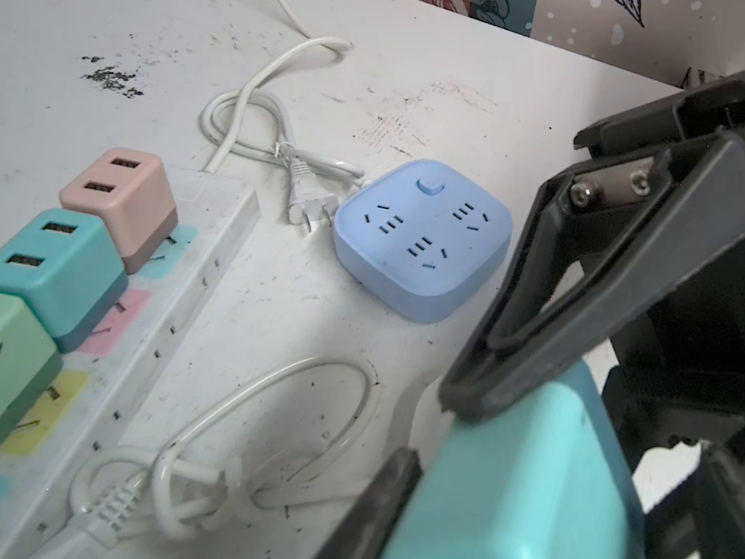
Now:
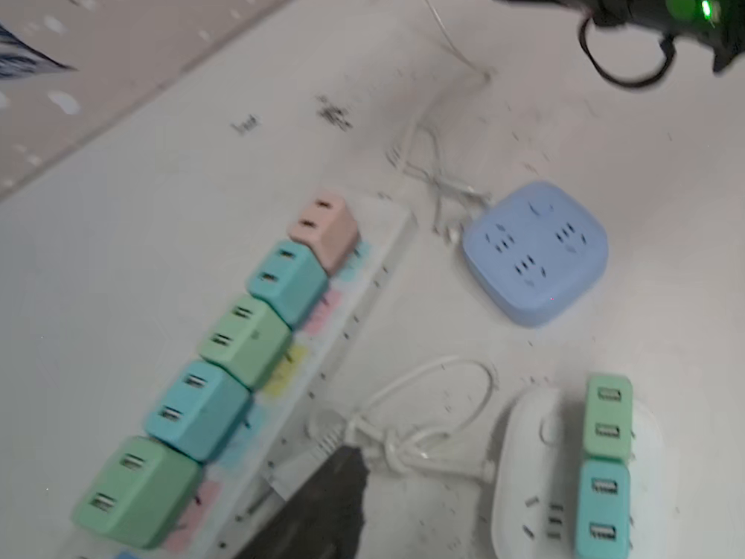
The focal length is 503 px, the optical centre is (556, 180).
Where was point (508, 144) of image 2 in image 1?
[373, 125]
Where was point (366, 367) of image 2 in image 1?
[188, 398]
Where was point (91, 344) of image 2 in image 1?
out of view
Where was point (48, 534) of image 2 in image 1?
out of view
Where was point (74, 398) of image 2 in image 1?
out of view
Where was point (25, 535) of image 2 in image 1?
out of view
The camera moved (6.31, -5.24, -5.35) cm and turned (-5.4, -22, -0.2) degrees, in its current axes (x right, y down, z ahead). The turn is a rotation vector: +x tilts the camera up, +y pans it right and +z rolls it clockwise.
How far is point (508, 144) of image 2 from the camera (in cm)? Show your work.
Same point in image 1: (373, 125)
Lens distortion: small
With the camera's turn undone = (373, 125) rotated by (5.4, 22, 0.2) degrees = (573, 80)
Shift in x = 573 − 508 = 65 px
Pixels from centre = 573 − 556 = 17 px
Depth = (focal length × move right − pixels from centre × move ahead) ÷ shift = (503 × 6.31 − 17 × (-5.35)) ÷ 65 = (3173.93 − (-90.95)) ÷ 65 = 3264.88 ÷ 65 = 50.2 cm
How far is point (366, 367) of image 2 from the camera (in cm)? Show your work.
Same point in image 1: (188, 398)
Lens distortion: small, but non-square pixels can throw off triangulation
Estimated depth ≈ 37.0 cm
